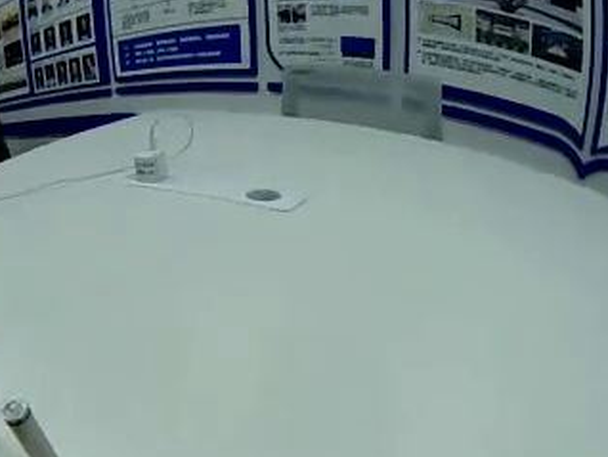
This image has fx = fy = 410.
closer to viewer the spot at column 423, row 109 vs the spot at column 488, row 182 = spot at column 488, row 182
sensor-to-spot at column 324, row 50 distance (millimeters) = 2057
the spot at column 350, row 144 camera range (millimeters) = 783
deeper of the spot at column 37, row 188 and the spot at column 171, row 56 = spot at column 171, row 56
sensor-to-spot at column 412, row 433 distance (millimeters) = 187
